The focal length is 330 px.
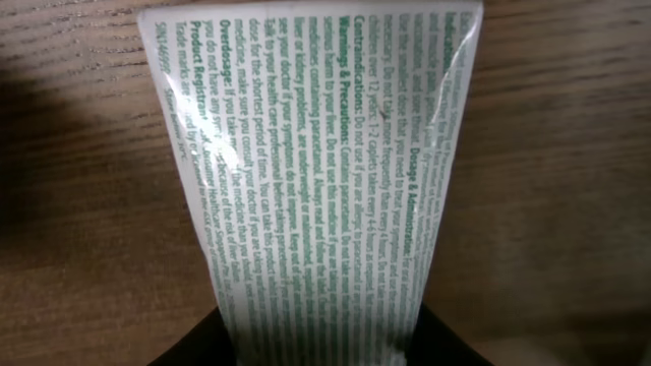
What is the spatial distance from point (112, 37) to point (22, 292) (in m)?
0.087

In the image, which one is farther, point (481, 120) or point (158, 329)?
point (158, 329)

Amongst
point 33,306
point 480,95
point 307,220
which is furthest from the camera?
point 33,306

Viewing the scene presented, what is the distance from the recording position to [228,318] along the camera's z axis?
6.9cm

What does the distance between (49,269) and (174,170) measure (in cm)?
5.4

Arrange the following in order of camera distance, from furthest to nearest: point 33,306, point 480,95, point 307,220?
point 33,306 → point 480,95 → point 307,220

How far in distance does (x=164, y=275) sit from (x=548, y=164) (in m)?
0.120

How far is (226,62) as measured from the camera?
0.170ft

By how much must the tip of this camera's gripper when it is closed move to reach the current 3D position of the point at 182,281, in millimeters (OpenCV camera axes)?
(-45, -3, 9)

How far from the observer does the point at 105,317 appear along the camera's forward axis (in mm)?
109

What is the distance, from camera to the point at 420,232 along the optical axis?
6.3 cm

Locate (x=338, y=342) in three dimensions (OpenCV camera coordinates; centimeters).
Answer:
(0.3, 3.5, 7.3)

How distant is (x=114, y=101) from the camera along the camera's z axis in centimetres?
8.1

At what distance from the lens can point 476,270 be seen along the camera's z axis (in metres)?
0.109

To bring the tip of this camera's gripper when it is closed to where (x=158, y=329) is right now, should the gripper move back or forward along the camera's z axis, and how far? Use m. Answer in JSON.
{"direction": "forward", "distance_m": 0.017}

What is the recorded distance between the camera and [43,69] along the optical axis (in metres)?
0.077

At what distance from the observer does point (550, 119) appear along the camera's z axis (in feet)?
0.290

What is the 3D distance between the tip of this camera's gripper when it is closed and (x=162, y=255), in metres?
0.051

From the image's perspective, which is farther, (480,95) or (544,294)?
(544,294)

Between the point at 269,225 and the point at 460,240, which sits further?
the point at 460,240

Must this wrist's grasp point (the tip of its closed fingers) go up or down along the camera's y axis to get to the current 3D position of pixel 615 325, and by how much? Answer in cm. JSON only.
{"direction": "down", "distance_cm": 2.0}

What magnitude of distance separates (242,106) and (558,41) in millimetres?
79

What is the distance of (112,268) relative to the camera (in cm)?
10.1

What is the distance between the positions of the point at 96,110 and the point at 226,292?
5.7 cm

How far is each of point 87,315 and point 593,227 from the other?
167 millimetres

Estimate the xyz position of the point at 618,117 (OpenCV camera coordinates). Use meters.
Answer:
(0.080, -0.018, 0.089)

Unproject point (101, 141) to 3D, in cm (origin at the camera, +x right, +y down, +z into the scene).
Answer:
(-5.8, -1.1, 8.5)
